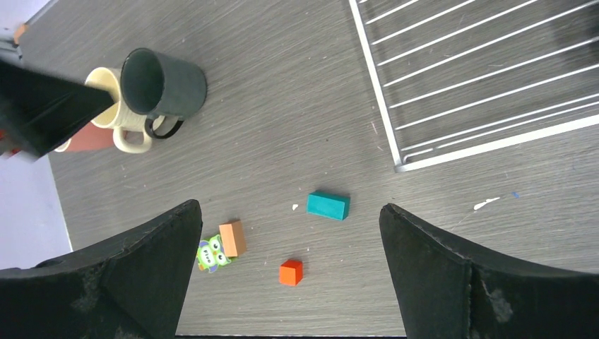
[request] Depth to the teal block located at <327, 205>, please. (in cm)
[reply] Maybe 38.6 centimetres.
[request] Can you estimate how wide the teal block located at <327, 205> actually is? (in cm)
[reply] Close to 3.0 centimetres.
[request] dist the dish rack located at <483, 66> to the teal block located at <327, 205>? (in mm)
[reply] Roughly 230 millimetres in a straight line.
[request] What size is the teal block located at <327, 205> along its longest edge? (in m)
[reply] It measures roughly 0.053 metres.
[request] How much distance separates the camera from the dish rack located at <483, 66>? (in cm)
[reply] Approximately 31.9 centimetres.
